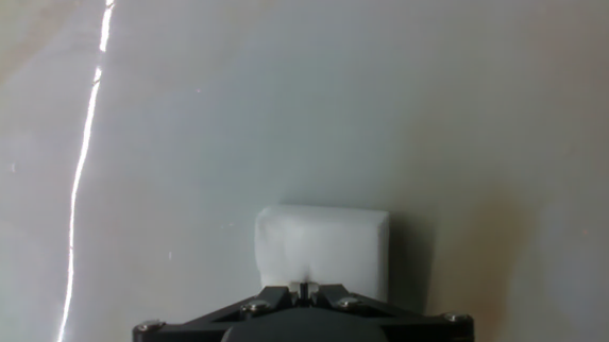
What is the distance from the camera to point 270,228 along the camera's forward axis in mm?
249

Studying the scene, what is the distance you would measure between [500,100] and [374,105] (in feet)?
0.22

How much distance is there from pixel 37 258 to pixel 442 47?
10.82 inches

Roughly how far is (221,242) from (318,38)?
131 mm

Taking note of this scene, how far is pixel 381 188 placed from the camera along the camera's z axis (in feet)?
0.87

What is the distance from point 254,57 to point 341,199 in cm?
9.6

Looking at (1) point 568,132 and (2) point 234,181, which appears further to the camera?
(2) point 234,181

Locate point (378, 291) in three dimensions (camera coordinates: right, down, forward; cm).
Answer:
(3.6, 5.8, 23.2)

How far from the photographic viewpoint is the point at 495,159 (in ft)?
0.83

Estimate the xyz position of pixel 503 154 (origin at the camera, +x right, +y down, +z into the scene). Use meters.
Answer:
(0.105, -0.009, 0.253)

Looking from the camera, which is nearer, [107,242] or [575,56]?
[575,56]

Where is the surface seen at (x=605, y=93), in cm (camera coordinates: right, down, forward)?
(15.4, -4.0, 24.4)

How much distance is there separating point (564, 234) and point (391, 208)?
0.291 feet

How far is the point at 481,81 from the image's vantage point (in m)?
0.26

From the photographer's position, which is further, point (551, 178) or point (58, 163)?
point (58, 163)

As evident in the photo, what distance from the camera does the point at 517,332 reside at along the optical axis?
0.25 metres

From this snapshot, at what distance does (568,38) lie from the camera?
0.813 feet

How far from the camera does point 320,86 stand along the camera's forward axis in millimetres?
272

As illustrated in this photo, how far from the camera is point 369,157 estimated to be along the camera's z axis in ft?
0.87

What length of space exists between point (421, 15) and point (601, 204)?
13.6 centimetres

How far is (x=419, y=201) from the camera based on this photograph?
261mm
